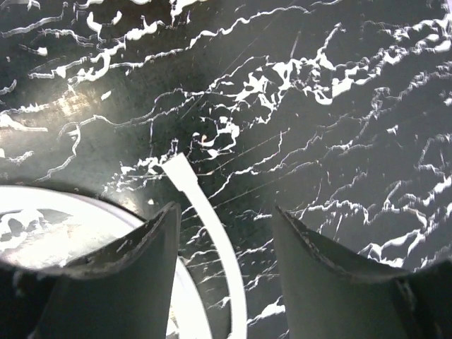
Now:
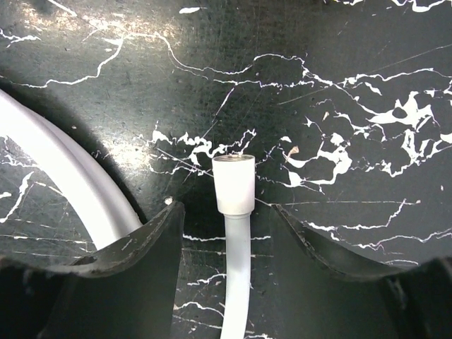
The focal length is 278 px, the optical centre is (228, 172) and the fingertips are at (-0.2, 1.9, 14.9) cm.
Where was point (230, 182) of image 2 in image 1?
[178, 173]
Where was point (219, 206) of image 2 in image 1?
[177, 188]
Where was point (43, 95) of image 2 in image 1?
[50, 180]
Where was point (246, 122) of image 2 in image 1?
[169, 136]
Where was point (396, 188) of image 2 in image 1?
[272, 128]
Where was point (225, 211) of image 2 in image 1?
[182, 188]
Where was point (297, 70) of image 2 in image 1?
[181, 95]
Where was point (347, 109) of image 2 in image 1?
[220, 100]
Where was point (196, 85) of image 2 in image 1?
[131, 131]
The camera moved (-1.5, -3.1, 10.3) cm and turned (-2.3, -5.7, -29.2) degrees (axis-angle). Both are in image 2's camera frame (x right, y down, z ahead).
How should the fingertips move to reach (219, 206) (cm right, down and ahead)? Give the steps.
In image 1: (177, 188)
Lens distortion: small
Corrected for the turn = (177, 188) rotated by (2.3, 5.7, 29.2) degrees = (205, 157)
Parallax in y = 157 - 206 = -49 px
Pixels from centre = 157 - 172 = -15 px
Depth = (focal length * move down - pixels from centre * move ahead) / parallax = (278 * (-3.1) - (-15) * 10.3) / (-49) = (-861.8 - (-154.5)) / (-49) = -707.3 / (-49) = 14.4 cm
Right of the camera = (x - centre x) * depth / focal length = (219 - 228) * 14.4 / 278 = -0.5 cm
Down from the camera = (y - centre y) * depth / focal length = (206 - 172) * 14.4 / 278 = 1.8 cm
From the fingertips = (right, down, depth) - fingertips = (-0.5, 1.8, 14.4) - (-0.2, 1.9, 14.9) = (-0.3, -0.1, -0.5) cm
Is that point where the fingertips would close? yes
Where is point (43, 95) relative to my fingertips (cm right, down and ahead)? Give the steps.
In image 1: (50, 180)
Lens distortion: small
Corrected for the turn = (50, 180) rotated by (2.3, 5.7, 29.2) degrees = (105, 92)
Parallax in x = 105 - 43 = 62 px
Pixels from centre = 105 - 228 = -123 px
Depth = (focal length * move right - pixels from centre * move ahead) / parallax = (278 * (-1.5) - (-123) * 10.3) / 62 = (-417 - (-1266.9)) / 62 = 849.9 / 62 = 13.7 cm
Right of the camera = (x - centre x) * depth / focal length = (43 - 228) * 13.7 / 278 = -9.1 cm
Down from the camera = (y - centre y) * depth / focal length = (95 - 172) * 13.7 / 278 = -3.8 cm
From the fingertips = (right, down, depth) - fingertips = (-9.1, -3.8, 13.7) - (-0.2, 1.9, 14.9) = (-8.9, -5.7, -1.2) cm
Is that point where the fingertips would close? no
